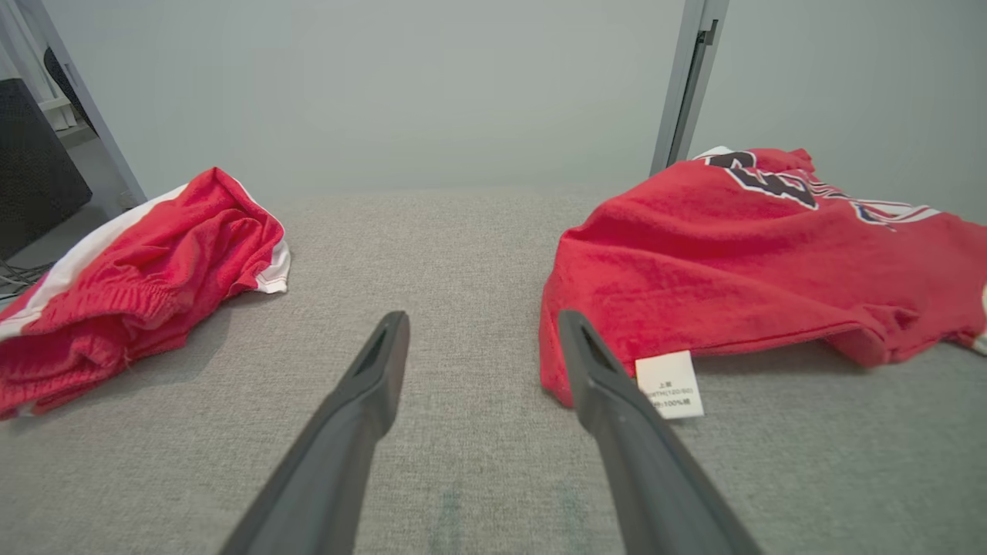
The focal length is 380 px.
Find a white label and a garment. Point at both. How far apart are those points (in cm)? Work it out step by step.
White label: pixel (666, 375), depth ≈ 17.6 cm
Garment: pixel (731, 260), depth ≈ 21.0 cm
Gap across the image ≈ 7.5 cm
Depth gap = 21.0 - 17.6 = 3.4 cm
Total distance = √(gap across the image² + depth gap²) = √(7.5² + 3.4²) = 8.2 cm
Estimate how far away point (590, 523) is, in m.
0.144
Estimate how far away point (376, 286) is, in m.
0.263
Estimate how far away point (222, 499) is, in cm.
15.7
